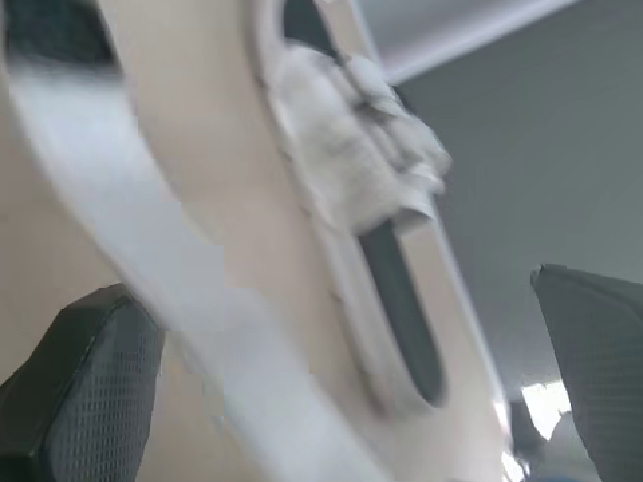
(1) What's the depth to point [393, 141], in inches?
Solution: 10.8 inches
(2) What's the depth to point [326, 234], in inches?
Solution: 11.0 inches
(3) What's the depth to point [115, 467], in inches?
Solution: 2.8 inches
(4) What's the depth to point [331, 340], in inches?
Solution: 10.1 inches
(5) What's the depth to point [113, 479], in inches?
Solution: 2.8 inches
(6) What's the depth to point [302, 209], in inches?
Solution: 11.1 inches
